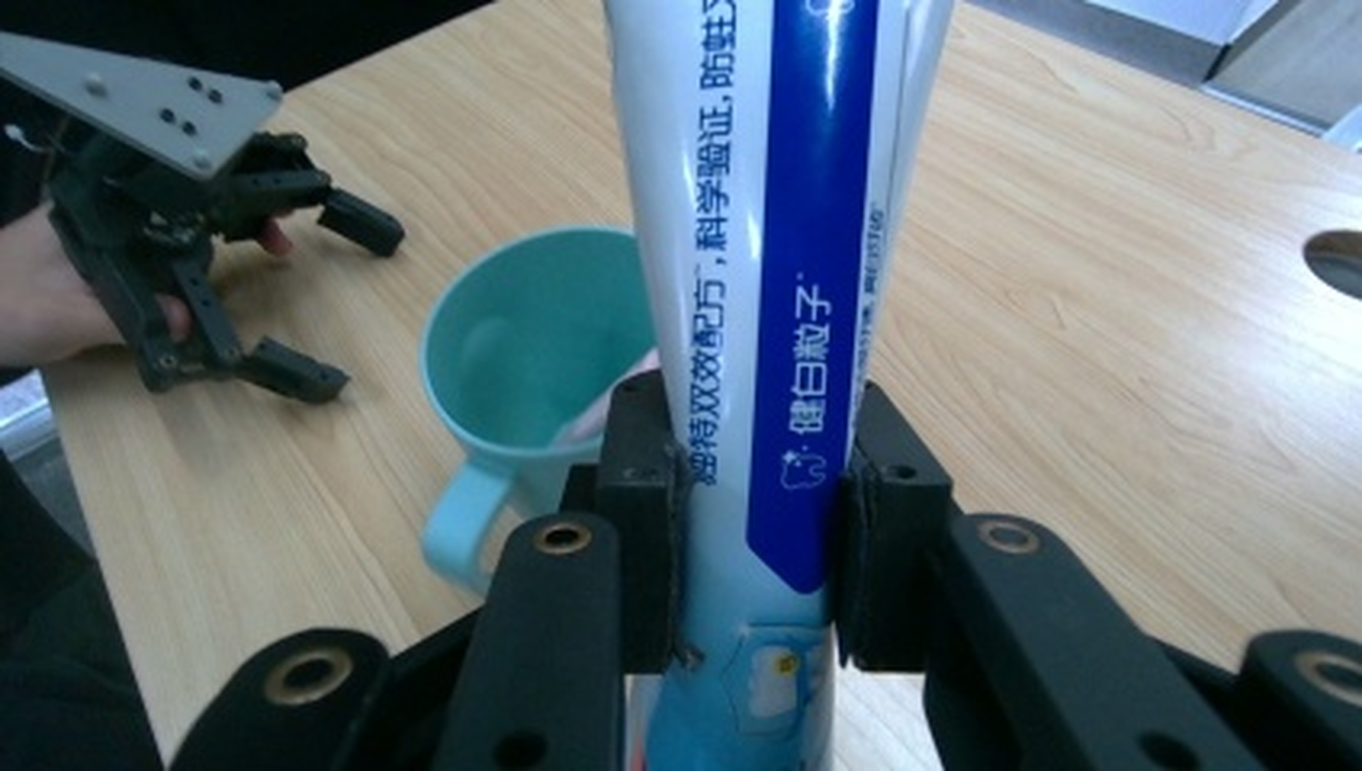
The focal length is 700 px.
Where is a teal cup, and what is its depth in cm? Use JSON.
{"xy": [541, 326], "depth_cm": 25.1}
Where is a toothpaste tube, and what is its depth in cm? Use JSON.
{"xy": [772, 88], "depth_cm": 6.5}
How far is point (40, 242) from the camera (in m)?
0.282
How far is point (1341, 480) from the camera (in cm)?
26.7
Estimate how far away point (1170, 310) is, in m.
0.320
